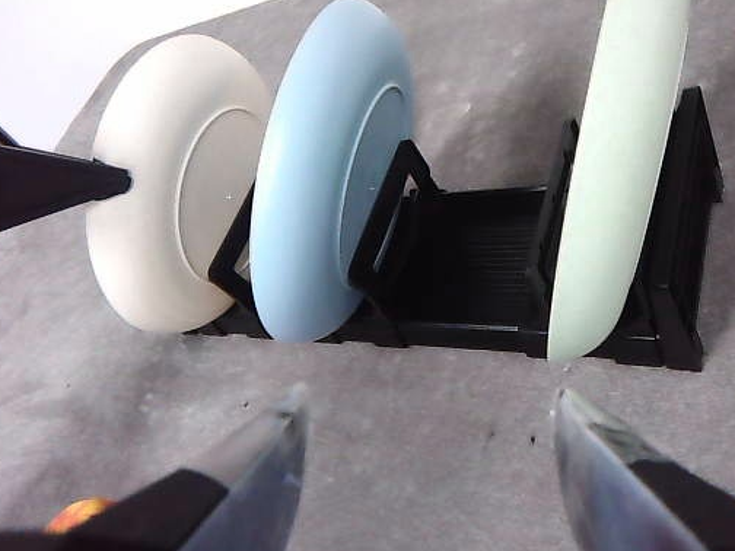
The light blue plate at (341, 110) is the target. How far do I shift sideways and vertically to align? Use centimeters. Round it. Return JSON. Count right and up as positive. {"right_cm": -4, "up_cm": 4}
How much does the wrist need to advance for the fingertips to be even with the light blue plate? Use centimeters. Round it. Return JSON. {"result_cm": 20}
